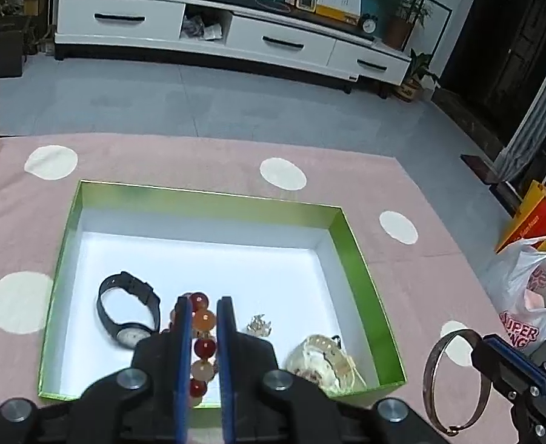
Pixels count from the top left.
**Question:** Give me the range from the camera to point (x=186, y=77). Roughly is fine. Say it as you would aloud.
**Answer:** One thousand six hundred sixty-two millimetres

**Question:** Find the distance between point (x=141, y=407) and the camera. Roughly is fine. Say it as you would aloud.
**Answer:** Seventy millimetres

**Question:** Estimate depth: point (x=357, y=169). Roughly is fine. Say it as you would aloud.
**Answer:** Six hundred twenty-nine millimetres

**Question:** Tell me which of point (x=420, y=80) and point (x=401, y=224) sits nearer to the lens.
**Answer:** Point (x=401, y=224)

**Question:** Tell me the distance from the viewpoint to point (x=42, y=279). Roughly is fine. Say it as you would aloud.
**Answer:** Three hundred millimetres

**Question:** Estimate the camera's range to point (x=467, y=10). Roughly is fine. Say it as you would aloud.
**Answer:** Two thousand two hundred thirty-six millimetres

